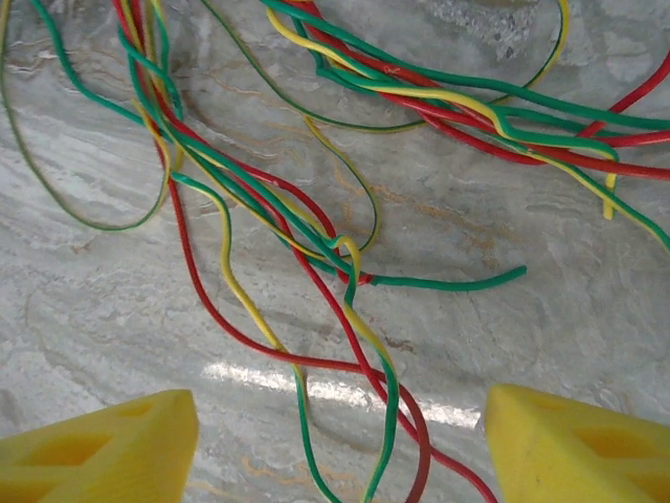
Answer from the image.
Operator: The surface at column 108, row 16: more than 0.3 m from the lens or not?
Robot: No
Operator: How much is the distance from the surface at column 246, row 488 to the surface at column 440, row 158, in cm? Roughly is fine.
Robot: About 16 cm
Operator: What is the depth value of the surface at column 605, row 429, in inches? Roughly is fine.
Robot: About 3 in
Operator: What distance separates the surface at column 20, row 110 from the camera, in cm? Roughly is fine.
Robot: About 20 cm
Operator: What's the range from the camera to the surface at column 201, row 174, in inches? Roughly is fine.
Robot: About 7 in
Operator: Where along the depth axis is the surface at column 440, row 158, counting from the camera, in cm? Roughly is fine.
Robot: About 14 cm
